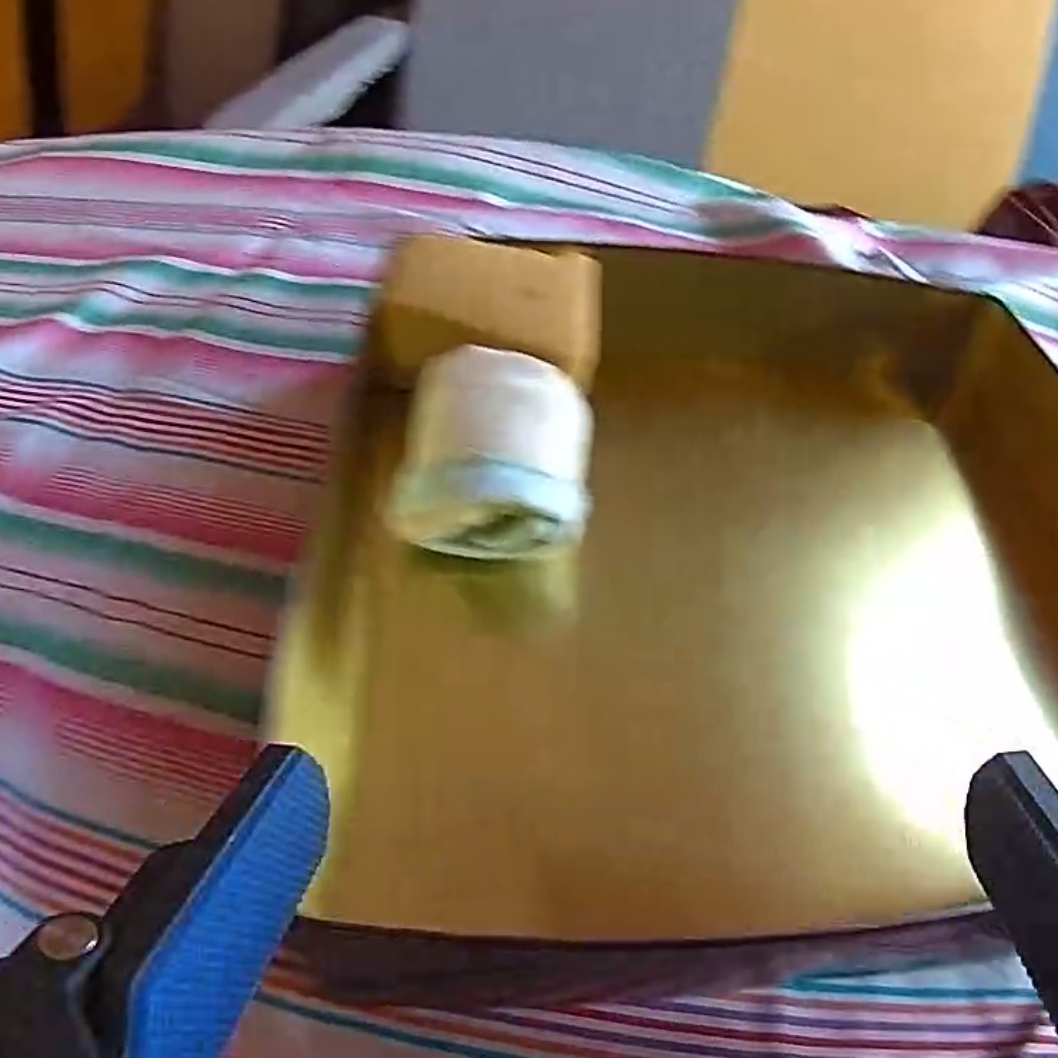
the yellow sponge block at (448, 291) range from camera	30.8 centimetres
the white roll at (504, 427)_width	5.7 centimetres
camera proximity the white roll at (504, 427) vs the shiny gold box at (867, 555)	the white roll
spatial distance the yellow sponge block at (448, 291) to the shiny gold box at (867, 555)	18.0 centimetres
